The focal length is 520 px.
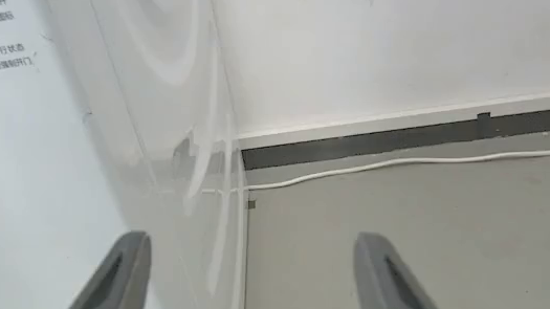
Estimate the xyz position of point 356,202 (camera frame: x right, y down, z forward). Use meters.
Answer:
(0.127, 0.076, 0.814)

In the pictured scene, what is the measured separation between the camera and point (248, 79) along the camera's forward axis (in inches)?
32.57

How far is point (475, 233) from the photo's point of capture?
723mm

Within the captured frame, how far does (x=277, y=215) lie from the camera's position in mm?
819

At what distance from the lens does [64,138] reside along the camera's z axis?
0.824 feet

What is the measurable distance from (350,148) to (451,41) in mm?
221

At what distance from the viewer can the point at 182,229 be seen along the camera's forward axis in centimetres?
39.2

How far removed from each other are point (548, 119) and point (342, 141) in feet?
1.077

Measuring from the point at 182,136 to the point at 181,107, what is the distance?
2.7 cm

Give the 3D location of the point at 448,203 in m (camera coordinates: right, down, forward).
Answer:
(0.257, 0.074, 0.777)

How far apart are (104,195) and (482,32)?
0.685 m

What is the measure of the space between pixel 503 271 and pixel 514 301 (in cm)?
4.8

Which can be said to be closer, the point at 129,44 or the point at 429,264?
the point at 129,44

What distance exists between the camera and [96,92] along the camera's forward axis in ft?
0.841

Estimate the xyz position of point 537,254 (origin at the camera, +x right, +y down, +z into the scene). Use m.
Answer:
(0.342, 0.130, 0.676)

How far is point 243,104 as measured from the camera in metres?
0.851

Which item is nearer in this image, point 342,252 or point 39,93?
point 39,93

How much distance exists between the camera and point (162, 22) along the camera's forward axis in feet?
1.398

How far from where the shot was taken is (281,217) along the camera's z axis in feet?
2.666

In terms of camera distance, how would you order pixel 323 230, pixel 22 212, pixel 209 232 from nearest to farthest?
pixel 22 212 < pixel 209 232 < pixel 323 230

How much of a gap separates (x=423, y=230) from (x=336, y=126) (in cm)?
23.2

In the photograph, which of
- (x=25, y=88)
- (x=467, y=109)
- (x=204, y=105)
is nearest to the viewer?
(x=25, y=88)

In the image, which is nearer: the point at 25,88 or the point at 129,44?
the point at 25,88
